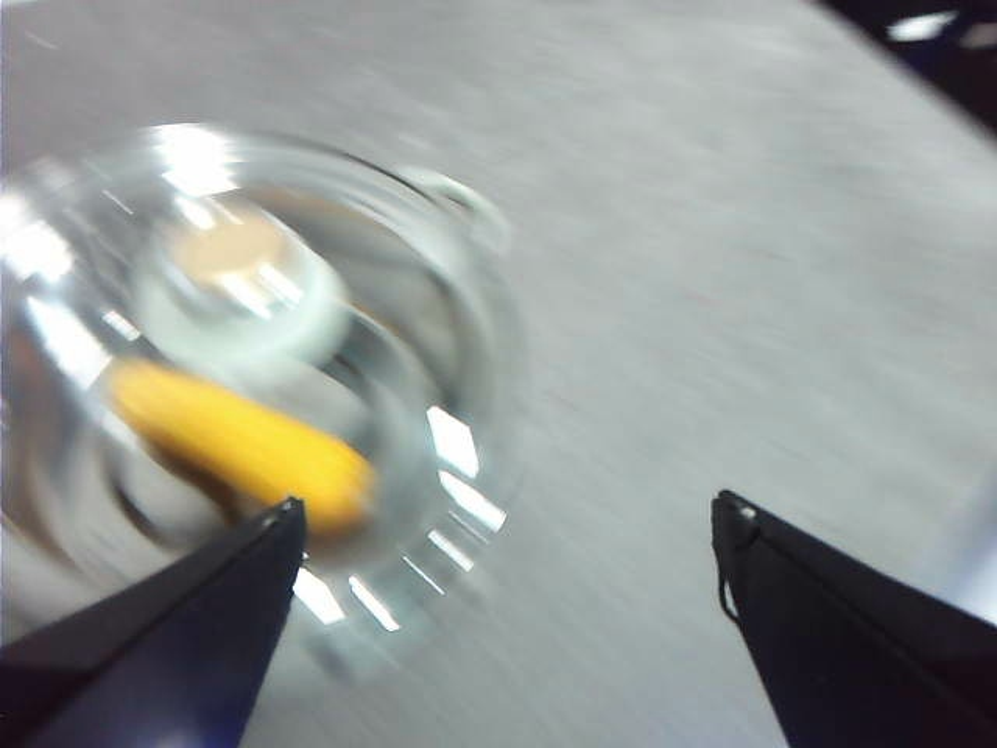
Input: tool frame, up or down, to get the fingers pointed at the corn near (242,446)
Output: Go down.
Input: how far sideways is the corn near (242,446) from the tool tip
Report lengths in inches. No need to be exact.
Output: 5 inches to the left or so.
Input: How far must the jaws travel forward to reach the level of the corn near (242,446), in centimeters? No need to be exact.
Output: Approx. 18 centimeters.
